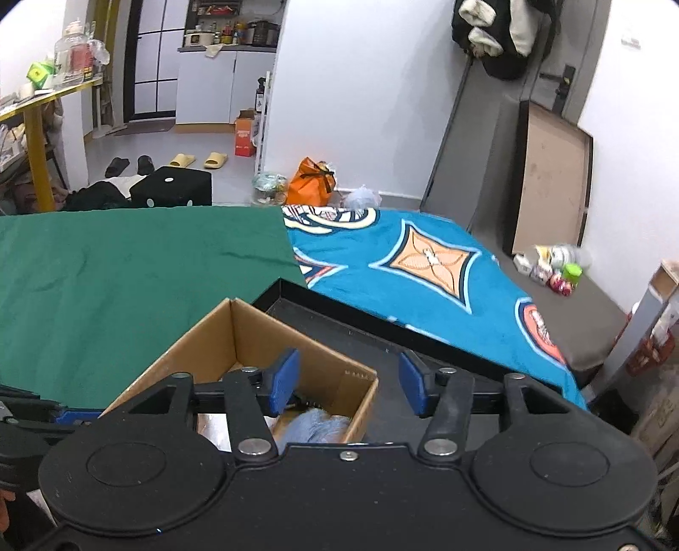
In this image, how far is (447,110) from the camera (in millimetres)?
1456

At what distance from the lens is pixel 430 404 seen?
0.287 feet

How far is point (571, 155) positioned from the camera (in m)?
0.729

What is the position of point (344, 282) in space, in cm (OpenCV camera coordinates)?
(-0.6, 0.5, 49.2)

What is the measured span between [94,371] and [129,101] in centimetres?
331.7

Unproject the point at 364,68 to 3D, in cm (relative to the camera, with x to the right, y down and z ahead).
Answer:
(7.5, -98.5, 124.0)

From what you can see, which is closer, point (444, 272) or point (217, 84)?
point (444, 272)

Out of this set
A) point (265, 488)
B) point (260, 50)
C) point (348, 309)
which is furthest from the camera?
point (260, 50)

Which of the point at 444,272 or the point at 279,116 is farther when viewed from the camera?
the point at 279,116

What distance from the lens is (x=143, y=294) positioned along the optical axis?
389mm

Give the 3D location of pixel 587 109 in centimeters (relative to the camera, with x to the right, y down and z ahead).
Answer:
(79.4, -56.4, 70.8)

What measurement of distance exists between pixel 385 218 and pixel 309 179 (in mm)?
830

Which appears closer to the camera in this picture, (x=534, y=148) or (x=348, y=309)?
(x=348, y=309)

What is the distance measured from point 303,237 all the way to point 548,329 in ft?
1.674

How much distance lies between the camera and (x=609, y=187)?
27.34 inches

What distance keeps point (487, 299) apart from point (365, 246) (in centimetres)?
23.9

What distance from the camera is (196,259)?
1.534ft

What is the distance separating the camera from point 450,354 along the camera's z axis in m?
0.376

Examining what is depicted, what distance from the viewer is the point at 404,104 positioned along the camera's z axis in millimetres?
1402

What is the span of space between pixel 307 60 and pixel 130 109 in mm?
2429

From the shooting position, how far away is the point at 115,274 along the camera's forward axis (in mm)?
402

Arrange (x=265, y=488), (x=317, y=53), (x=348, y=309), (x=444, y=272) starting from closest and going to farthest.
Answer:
(x=265, y=488) < (x=348, y=309) < (x=444, y=272) < (x=317, y=53)

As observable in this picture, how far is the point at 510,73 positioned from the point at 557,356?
115.7cm
